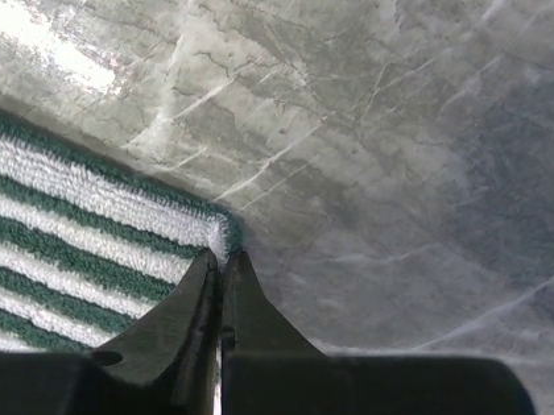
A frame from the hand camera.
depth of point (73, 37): 0.122 m.
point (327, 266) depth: 0.150 m.
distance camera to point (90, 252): 0.148 m.
